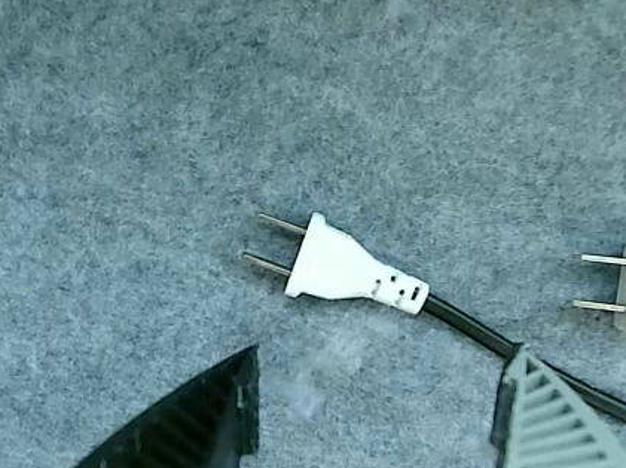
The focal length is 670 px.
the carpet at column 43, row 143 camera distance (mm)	201
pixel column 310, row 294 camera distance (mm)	197
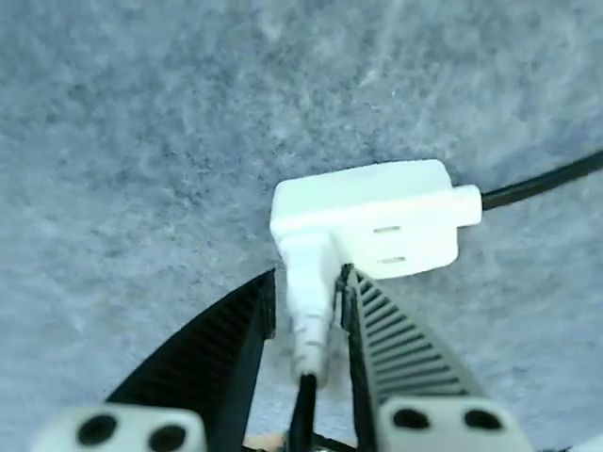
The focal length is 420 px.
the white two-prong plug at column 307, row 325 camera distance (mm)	106
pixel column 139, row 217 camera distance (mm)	118
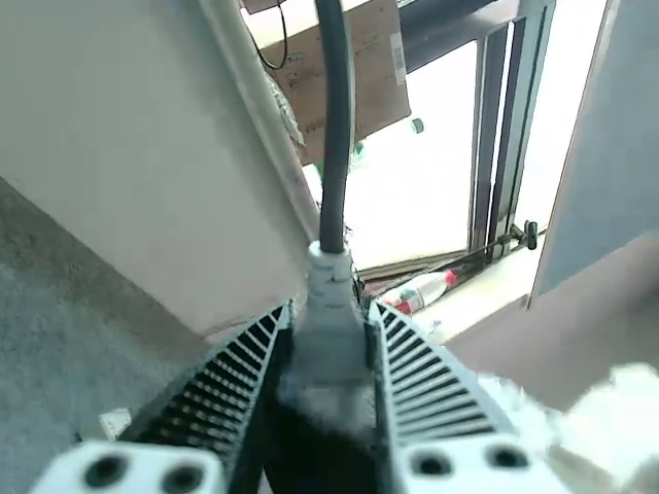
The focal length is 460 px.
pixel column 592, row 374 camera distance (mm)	1755
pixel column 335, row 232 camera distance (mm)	122
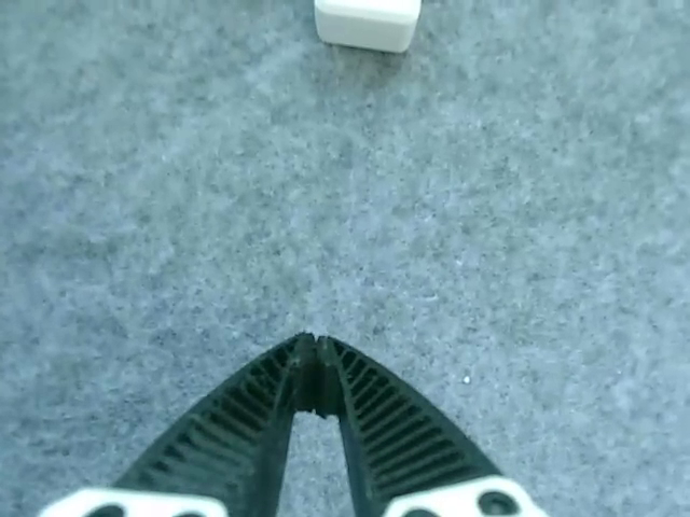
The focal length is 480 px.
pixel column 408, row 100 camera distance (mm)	202
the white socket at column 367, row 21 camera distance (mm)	186
